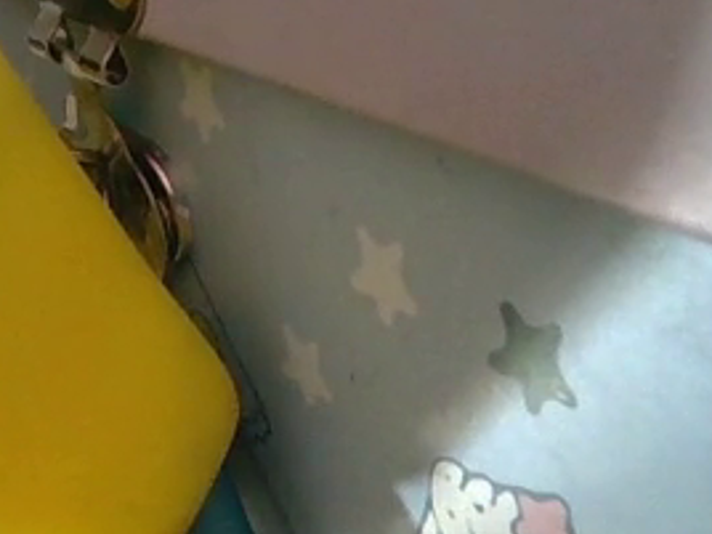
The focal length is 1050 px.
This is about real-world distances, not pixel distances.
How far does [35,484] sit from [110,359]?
0.01m

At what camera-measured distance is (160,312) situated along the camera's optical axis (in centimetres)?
8.0

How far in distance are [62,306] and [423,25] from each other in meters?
0.03

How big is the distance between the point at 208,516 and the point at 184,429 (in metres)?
0.01

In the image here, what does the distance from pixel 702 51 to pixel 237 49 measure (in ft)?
0.10

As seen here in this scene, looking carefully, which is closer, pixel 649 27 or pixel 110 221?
pixel 649 27

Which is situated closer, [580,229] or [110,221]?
[580,229]

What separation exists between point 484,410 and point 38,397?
3.1 cm

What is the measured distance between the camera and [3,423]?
69 mm

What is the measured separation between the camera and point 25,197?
69 millimetres

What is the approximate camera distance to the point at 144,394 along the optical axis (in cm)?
7.9

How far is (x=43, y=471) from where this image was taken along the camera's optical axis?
7.2 centimetres

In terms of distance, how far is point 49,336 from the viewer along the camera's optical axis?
71mm

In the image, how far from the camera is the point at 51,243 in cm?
7.1

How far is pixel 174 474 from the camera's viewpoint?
0.08m

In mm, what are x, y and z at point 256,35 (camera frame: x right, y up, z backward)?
(-6, 14, -63)

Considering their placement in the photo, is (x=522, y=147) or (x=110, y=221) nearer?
(x=522, y=147)

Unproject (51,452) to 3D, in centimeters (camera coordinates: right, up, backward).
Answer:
(-2.2, -1.3, -7.2)

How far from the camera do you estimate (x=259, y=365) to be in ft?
0.29

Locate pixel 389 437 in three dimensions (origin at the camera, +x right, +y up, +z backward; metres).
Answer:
(0.002, -0.012, -0.074)
